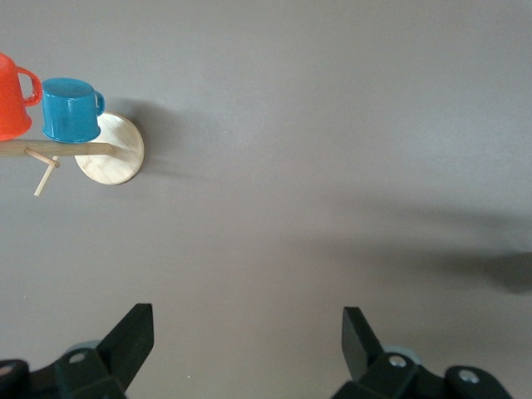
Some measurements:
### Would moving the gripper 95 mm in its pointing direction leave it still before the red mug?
yes

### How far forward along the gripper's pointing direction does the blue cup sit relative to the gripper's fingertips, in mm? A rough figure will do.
about 285 mm

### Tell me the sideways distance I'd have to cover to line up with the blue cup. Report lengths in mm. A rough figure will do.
left: 256 mm

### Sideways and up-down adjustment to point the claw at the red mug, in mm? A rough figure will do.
left: 255 mm and up: 133 mm

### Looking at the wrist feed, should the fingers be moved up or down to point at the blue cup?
up

